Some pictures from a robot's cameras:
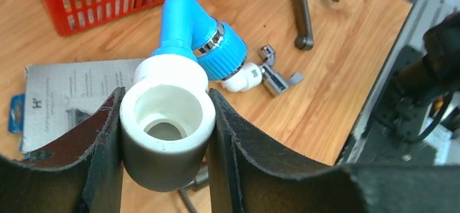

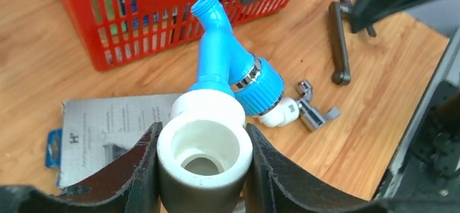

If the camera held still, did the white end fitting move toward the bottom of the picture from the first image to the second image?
Yes
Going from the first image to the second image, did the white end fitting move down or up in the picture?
Down
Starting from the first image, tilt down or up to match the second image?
Up
